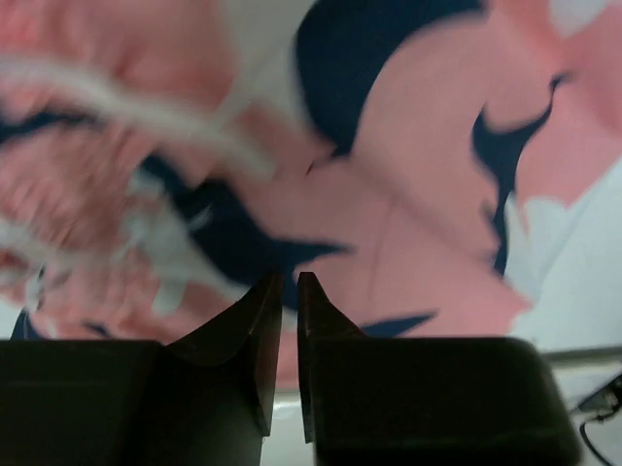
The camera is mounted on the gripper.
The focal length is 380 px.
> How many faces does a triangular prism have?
A triangular prism has five faces.
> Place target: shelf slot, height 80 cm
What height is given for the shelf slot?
80 cm
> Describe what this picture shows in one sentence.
Two dark gripper fingers are in front of a blurry piece of pink, white and dark blue fabric that is bunched up on one side.
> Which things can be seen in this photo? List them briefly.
Patterned fabric, dark gripper fingers, a pale surface, a small dark object at the edge
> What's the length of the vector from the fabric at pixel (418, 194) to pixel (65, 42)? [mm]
133 millimeters.
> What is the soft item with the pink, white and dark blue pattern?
It is a piece of patterned fabric.
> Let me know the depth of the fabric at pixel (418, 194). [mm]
162 millimeters.
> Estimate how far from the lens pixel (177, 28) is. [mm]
108 millimeters.
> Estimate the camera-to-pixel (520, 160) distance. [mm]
159 millimeters.
